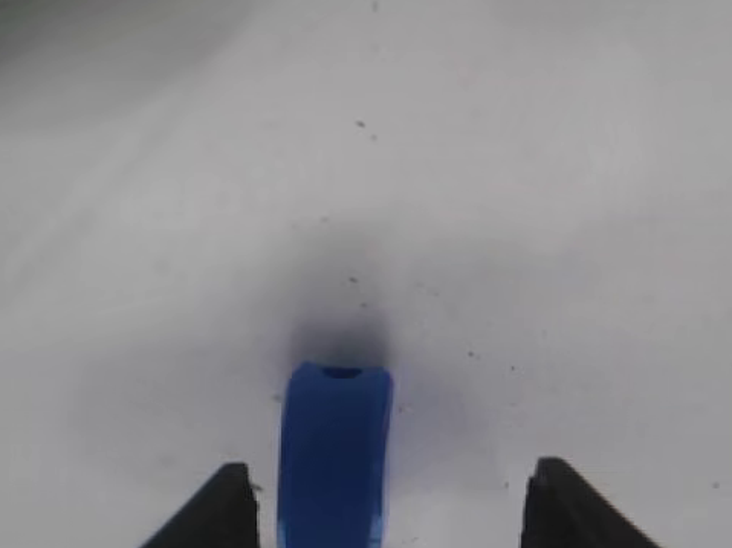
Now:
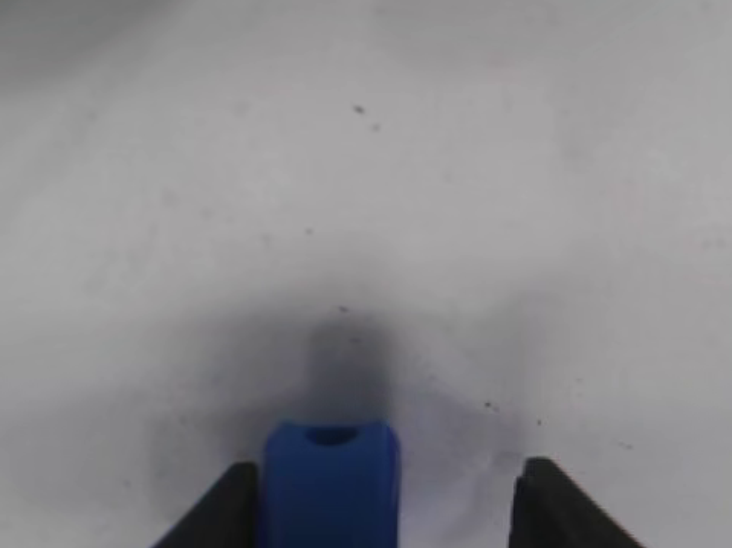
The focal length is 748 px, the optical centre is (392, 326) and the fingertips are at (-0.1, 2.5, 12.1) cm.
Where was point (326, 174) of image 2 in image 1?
[338, 172]
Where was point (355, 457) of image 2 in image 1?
[357, 388]
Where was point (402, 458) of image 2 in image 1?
[395, 391]
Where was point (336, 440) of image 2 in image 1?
[345, 375]
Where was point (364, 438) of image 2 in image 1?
[366, 375]
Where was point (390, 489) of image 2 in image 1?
[383, 413]
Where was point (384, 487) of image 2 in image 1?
[378, 412]
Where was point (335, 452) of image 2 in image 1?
[343, 383]
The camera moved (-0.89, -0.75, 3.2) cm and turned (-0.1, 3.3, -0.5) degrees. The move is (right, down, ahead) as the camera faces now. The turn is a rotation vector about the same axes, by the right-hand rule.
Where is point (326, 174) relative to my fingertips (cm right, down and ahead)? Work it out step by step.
In image 1: (338, 172)
Lens distortion: small
Corrected for the turn = (338, 172) rotated by (0.1, -3.3, 0.5) degrees = (296, 169)
Disparity in x = 296 − 326 = -30 px
Pixels from centre = 296 − 392 = -96 px
Depth = (focal length × move right − pixels from centre × move ahead) ÷ disparity = (748 × (-0.89) − (-96) × 3.2) ÷ (-30) = (-665.72 − (-307.2)) ÷ (-30) = -358.52 ÷ (-30) = 12.0 cm
Right of the camera = (x − centre x) × depth ÷ focal length = (326 − 392) × 12.0 ÷ 748 = -1.1 cm
Down from the camera = (y − centre y) × depth ÷ focal length = (174 − 326) × 12.0 ÷ 748 = -2.4 cm
Offset = (right, down, depth) − fingertips = (-1.1, -2.4, 12.0) − (-0.1, 2.5, 12.1) = (-1.0, -4.9, -0.1) cm
Is that point where the fingertips would close? no
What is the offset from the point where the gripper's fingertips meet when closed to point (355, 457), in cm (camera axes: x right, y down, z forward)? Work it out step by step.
In image 1: (357, 388)
Lens distortion: small
Corrected for the turn = (357, 388) rotated by (0.1, -3.3, 0.5) degrees = (313, 386)
Disparity in y = 386 − 457 = -71 px
Pixels from centre = 386 − 326 = 60 px
Depth = (focal length × move down − pixels from centre × move ahead) ÷ disparity = (748 × (-0.75) − 60 × 3.2) ÷ (-71) = (-561 − 192) ÷ (-71) = -753 ÷ (-71) = 10.6 cm
Right of the camera = (x − centre x) × depth ÷ focal length = (355 − 392) × 10.6 ÷ 748 = -0.5 cm
Down from the camera = (y − centre y) × depth ÷ focal length = (457 − 326) × 10.6 ÷ 748 = 1.9 cm
Offset = (right, down, depth) − fingertips = (-0.5, 1.9, 10.6) − (-0.1, 2.5, 12.1) = (-0.4, -0.6, -1.5) cm
Is that point where the fingertips would close? maybe
